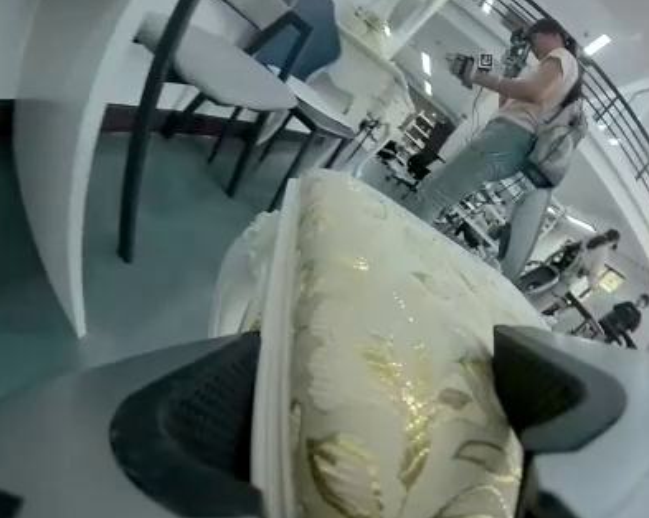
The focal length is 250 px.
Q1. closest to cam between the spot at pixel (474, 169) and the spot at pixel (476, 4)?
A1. the spot at pixel (474, 169)

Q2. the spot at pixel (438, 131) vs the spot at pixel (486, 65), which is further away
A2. the spot at pixel (438, 131)

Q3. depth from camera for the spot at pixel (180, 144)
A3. 94.0 cm

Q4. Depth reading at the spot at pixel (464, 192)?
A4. 88.2 cm

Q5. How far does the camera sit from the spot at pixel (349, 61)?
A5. 96.0 cm

